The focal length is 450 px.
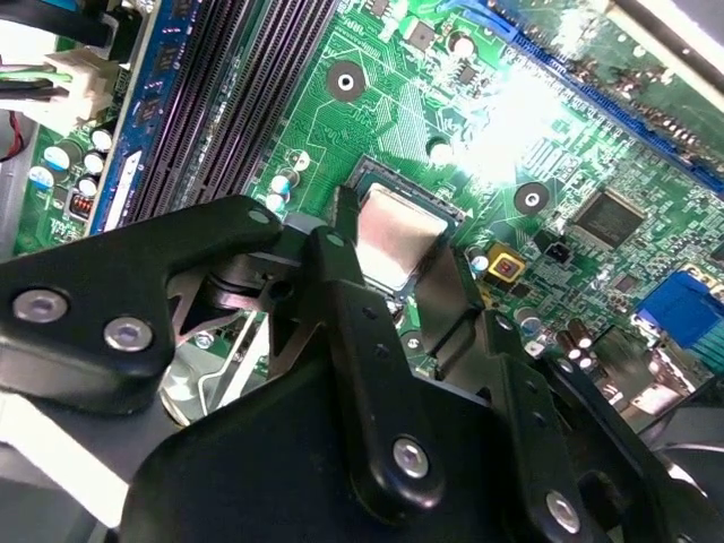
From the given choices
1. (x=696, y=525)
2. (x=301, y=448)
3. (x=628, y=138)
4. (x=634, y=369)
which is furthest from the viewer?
(x=634, y=369)

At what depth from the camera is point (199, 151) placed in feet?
0.483

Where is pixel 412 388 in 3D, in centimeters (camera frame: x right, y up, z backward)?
(0.9, -2.1, -7.7)

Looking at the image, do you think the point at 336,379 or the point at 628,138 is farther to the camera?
the point at 628,138

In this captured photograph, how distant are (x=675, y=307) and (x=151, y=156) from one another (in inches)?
7.59

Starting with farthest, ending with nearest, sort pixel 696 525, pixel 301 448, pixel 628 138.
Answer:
pixel 628 138, pixel 696 525, pixel 301 448

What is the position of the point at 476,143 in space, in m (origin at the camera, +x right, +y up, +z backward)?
(0.038, 0.042, -0.147)

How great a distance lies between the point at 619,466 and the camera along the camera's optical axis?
0.097 meters

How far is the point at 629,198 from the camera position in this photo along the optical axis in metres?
0.156

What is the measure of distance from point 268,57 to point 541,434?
123 millimetres

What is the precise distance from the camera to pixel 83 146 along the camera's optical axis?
147mm

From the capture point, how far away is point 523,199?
15.7cm

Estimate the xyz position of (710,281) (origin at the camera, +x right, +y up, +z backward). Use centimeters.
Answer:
(13.4, -0.5, -17.0)

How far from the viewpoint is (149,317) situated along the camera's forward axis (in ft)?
0.227

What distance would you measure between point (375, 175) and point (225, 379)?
9.6cm

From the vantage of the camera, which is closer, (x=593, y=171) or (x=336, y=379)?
(x=336, y=379)

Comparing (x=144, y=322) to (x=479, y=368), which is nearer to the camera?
(x=144, y=322)

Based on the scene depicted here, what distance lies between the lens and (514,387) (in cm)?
9.3

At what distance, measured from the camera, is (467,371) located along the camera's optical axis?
0.114 m

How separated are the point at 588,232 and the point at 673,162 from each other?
3.5 centimetres

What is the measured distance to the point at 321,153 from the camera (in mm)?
150

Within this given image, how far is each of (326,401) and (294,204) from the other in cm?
9.8

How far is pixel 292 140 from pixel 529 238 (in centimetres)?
9.2
